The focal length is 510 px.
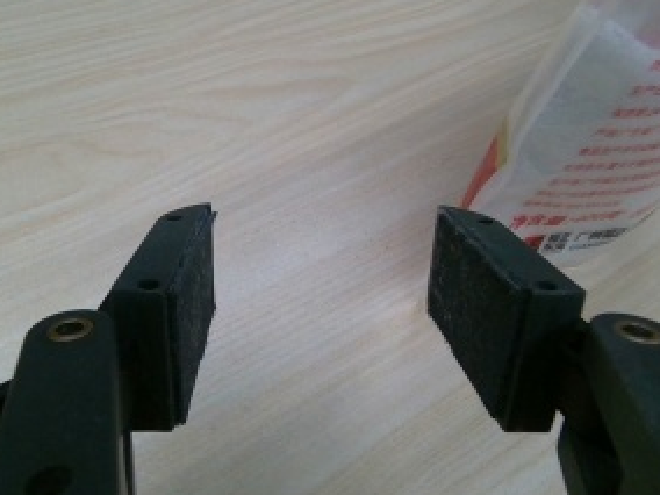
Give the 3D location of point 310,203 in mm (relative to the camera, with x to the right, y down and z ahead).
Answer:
(-8, -16, 188)

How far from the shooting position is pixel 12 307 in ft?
0.474

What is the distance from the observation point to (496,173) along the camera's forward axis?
0.427 ft

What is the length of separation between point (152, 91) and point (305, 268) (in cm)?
10.4

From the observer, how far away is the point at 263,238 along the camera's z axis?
0.176 meters

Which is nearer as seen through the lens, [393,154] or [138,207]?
[138,207]

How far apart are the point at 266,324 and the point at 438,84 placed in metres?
0.150

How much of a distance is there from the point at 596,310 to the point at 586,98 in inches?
4.02

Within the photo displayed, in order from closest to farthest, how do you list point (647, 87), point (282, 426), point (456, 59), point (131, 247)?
point (647, 87)
point (282, 426)
point (131, 247)
point (456, 59)

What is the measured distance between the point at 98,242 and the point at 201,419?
6.9cm

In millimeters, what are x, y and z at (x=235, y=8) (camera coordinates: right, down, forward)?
(-48, -121, 250)

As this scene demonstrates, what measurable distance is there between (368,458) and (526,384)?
7.5cm

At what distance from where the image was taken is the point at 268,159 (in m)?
0.197

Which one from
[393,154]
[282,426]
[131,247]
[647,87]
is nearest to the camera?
[647,87]

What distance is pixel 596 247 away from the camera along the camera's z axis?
175mm

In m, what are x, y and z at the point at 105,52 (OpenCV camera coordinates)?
(-0.099, -0.086, 0.215)

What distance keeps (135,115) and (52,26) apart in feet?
0.231

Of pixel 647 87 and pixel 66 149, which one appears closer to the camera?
pixel 647 87

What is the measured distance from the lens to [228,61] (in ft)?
0.742

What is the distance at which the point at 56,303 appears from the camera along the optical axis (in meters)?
0.148

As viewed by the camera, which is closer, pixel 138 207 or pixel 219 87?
pixel 138 207

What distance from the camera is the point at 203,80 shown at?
0.216 meters

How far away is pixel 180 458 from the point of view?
0.131m
